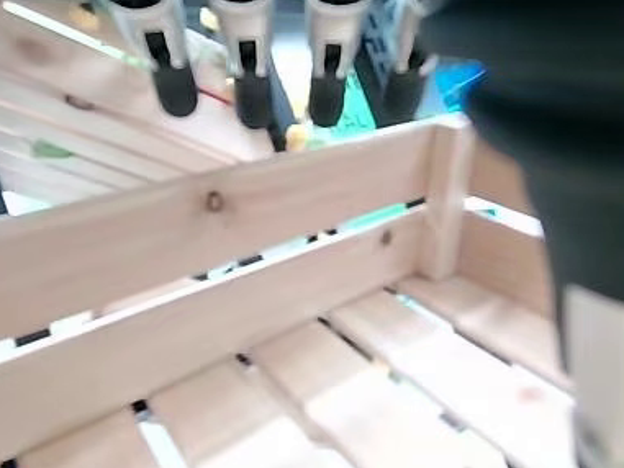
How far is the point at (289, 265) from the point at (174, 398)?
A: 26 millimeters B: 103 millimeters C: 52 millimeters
B: 103 millimeters
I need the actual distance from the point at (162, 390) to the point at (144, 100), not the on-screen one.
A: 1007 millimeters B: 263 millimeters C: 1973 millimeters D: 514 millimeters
D: 514 millimeters
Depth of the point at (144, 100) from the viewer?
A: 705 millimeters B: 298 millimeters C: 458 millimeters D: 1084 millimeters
A: 705 millimeters
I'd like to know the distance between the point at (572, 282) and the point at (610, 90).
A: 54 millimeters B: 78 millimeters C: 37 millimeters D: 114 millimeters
C: 37 millimeters
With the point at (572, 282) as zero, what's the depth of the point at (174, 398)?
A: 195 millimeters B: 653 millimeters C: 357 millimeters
A: 195 millimeters
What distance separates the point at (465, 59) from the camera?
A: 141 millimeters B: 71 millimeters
B: 71 millimeters
